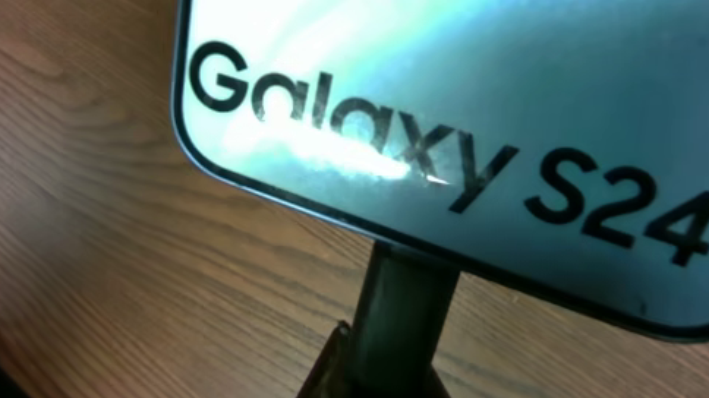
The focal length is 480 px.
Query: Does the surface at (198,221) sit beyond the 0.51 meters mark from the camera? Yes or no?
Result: no
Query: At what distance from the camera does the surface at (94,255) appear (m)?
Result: 0.33 meters
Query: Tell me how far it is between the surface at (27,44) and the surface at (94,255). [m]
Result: 0.17 meters
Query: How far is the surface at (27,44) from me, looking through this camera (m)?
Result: 0.35 meters
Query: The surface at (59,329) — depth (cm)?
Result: 34 centimeters
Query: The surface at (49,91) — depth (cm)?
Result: 34 centimeters
